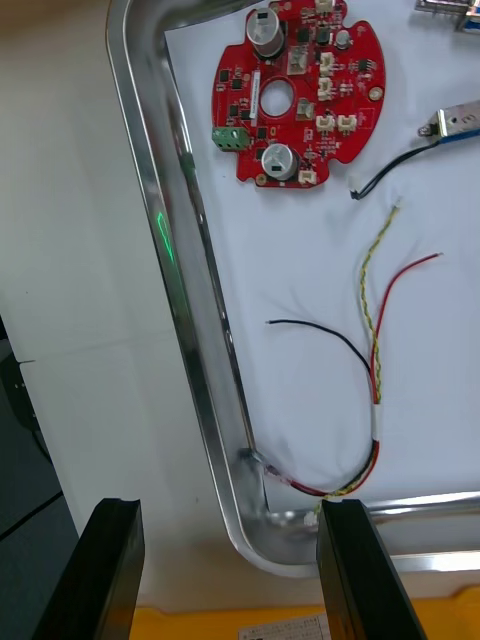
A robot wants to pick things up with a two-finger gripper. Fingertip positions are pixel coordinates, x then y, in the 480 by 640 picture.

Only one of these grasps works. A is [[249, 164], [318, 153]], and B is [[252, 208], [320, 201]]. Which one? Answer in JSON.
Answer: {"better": "A", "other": "misses"}

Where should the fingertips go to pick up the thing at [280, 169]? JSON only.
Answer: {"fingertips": [[259, 193], [306, 132]]}

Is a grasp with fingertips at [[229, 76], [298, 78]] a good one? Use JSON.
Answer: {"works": false, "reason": "slips"}

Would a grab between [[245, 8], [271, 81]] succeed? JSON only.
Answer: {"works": true}

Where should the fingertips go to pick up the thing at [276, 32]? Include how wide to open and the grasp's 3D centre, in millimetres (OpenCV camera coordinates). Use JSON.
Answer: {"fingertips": [[238, 64], [303, 13]], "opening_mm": 38, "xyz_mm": [19, -141, 197]}

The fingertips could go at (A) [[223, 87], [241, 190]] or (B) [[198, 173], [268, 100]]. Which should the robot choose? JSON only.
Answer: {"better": "A", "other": "blocked"}

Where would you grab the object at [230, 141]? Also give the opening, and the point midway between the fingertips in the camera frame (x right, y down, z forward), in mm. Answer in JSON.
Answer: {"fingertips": [[230, 108], [232, 170]], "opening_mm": 32, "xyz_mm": [0, -98, 214]}

